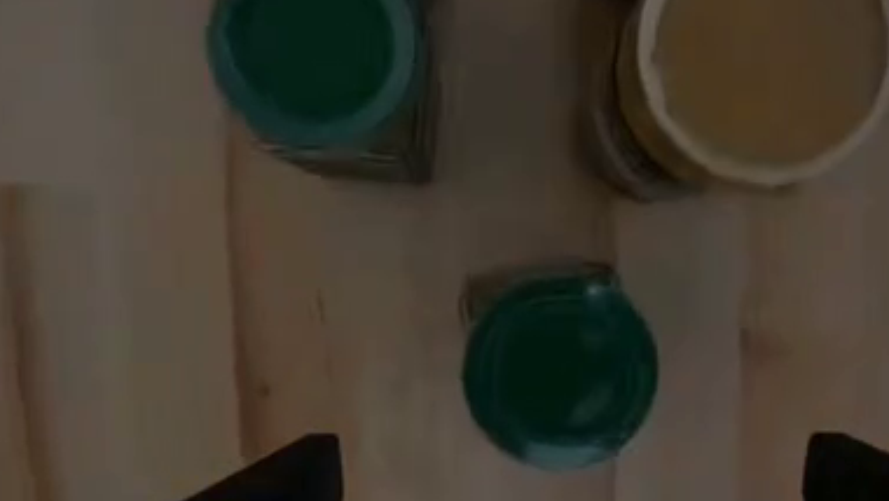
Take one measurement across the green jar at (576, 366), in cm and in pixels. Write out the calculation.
True span: about 4.4 cm
Endpoints: (464, 366), (658, 366)
Span in pixels = 658 - 464 = 194 px
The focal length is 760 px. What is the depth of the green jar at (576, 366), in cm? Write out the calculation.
Depth = focal length * true span / span in pixels = 760 * 4.4 / 194 = 17.2 cm
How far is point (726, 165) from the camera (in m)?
0.16
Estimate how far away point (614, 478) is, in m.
0.29
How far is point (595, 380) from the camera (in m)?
0.17
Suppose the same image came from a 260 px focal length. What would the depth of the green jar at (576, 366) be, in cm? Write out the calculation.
Depth = focal length * true span / span in pixels = 260 * 4.4 / 194 = 5.9 cm
